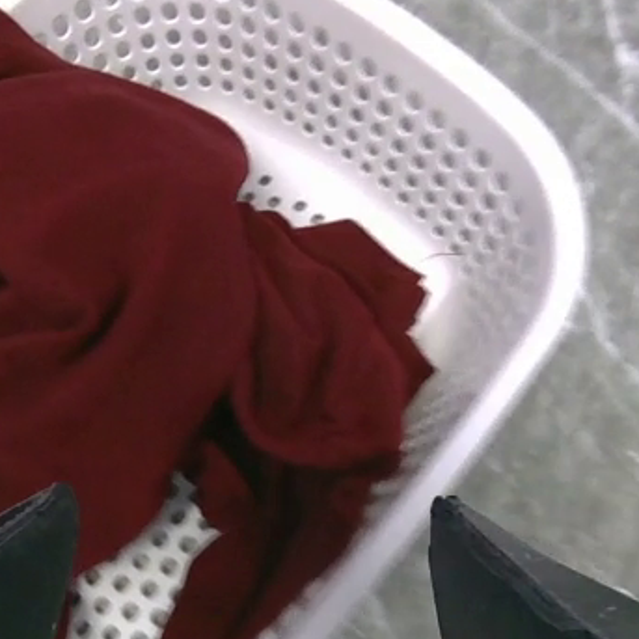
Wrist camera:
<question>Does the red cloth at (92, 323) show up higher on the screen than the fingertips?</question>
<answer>Yes.</answer>
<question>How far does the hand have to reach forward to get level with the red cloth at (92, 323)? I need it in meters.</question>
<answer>Approx. 0.078 m.</answer>
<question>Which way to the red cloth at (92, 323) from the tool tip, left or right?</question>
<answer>I'd say left.</answer>
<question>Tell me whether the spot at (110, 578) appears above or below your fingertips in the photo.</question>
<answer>The spot at (110, 578) appears below the fingertips in the photo.</answer>
